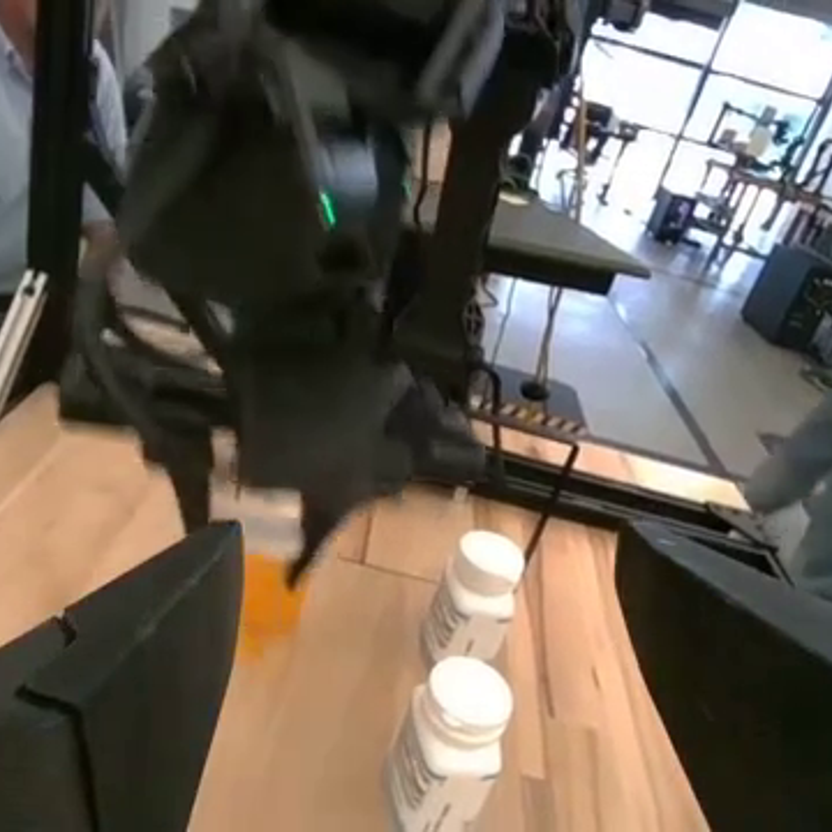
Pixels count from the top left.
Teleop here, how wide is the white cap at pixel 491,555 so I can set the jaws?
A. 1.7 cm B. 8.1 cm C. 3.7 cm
C
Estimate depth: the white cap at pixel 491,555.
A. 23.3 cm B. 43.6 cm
B
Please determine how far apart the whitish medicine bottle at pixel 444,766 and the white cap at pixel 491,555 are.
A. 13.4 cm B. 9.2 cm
A
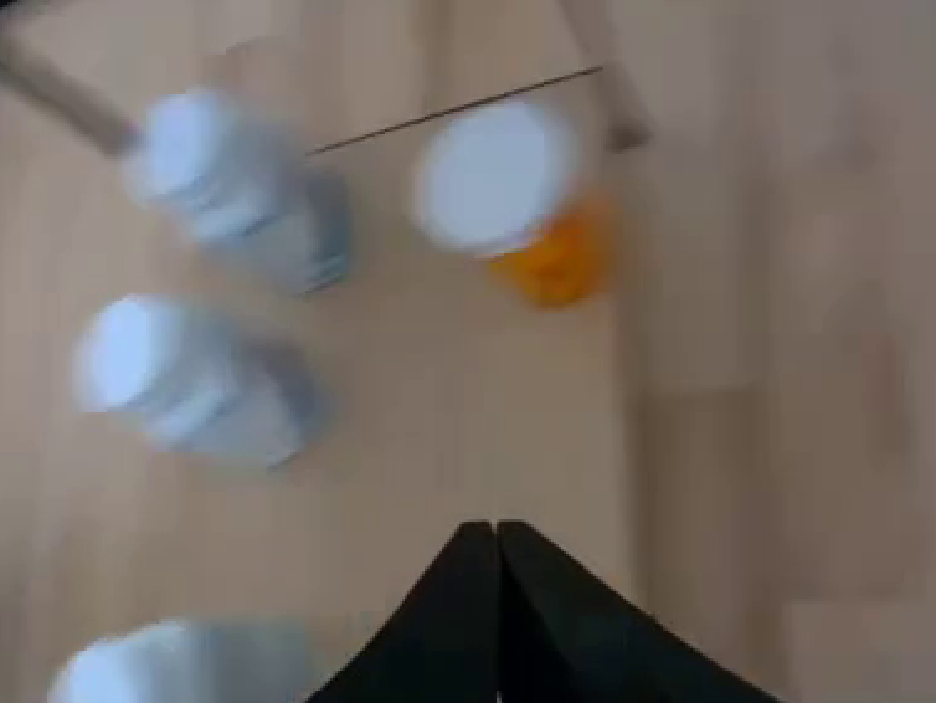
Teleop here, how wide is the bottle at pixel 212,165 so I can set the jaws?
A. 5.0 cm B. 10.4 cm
A
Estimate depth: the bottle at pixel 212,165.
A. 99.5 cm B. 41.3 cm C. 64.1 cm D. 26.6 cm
D
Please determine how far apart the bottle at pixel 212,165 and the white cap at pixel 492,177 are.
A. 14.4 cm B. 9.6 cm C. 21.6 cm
B
